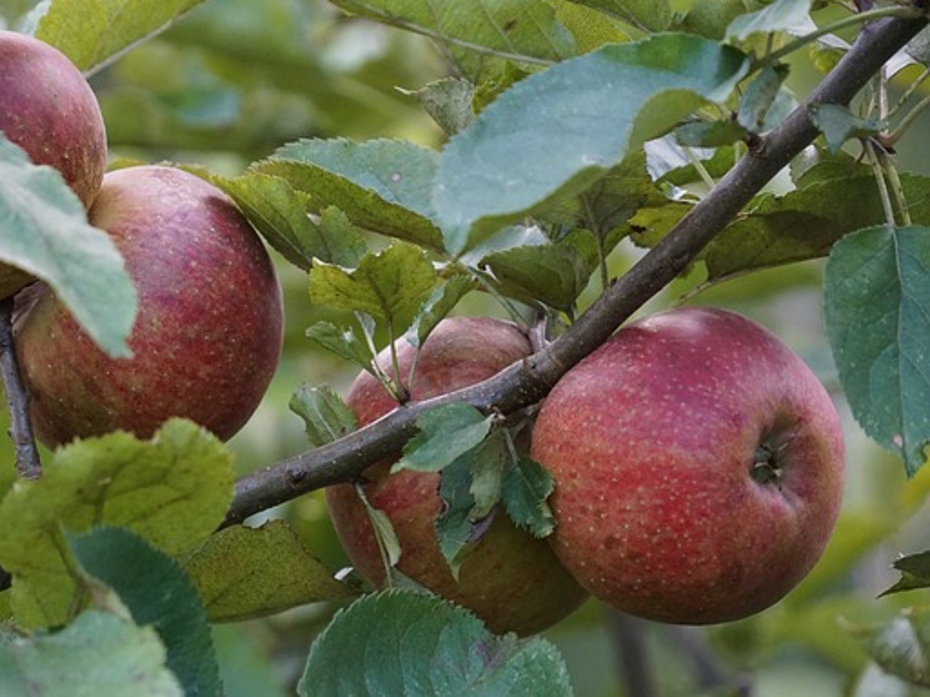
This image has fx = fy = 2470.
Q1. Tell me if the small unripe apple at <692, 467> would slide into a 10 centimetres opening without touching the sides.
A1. yep

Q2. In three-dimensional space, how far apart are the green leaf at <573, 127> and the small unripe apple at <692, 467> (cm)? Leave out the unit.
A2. 9.8

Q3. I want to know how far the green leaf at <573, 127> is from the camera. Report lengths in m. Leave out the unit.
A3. 0.504

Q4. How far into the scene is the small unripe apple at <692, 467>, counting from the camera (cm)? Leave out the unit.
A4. 56.0

